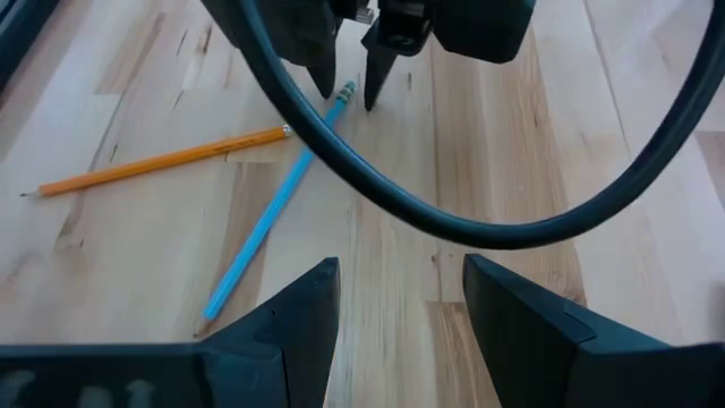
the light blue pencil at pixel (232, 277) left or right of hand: left
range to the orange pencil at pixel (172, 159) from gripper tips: 0.193 metres
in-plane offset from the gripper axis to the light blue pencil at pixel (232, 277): left by 0.084 metres, down by 0.049 metres
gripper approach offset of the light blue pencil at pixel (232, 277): 0.080 metres
